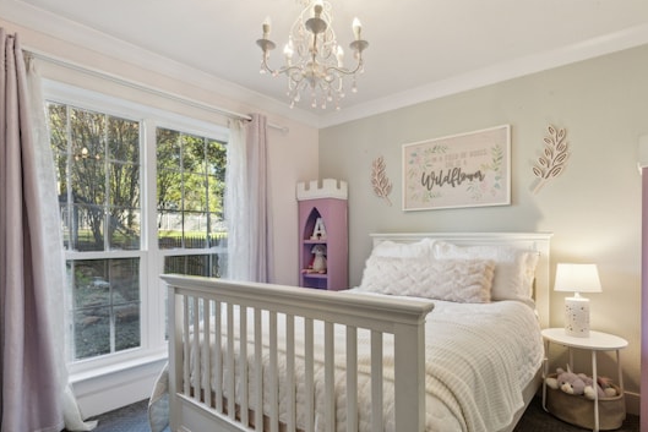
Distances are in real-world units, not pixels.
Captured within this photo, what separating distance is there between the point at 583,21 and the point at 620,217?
3.83ft

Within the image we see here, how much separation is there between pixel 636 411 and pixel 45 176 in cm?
366

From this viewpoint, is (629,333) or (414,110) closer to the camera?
(629,333)

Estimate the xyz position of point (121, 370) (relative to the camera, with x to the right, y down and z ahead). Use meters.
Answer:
(-1.29, 0.99, 2.35)

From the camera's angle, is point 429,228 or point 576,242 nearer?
point 576,242

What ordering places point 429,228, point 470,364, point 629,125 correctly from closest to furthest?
point 470,364, point 629,125, point 429,228

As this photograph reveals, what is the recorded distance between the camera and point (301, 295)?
4.22 feet

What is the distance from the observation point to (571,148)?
2.38m

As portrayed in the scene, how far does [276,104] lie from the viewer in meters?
3.37

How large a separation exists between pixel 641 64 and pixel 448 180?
52.0 inches

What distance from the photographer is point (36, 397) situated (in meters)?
1.96

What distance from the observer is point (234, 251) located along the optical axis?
2.96 metres

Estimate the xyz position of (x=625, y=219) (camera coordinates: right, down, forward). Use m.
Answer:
(1.83, 0.02, 2.16)

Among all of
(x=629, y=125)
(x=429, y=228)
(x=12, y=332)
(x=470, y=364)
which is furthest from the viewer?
(x=429, y=228)

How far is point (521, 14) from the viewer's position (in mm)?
2042

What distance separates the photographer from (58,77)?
7.16 feet

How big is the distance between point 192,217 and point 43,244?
106cm

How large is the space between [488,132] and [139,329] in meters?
2.89

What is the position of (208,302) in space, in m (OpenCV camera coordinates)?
(-0.54, 0.41, 1.73)

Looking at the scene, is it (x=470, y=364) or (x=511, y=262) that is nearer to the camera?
(x=470, y=364)

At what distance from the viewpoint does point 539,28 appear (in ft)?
7.14

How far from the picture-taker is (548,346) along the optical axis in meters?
2.34

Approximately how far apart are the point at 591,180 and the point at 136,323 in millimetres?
3184
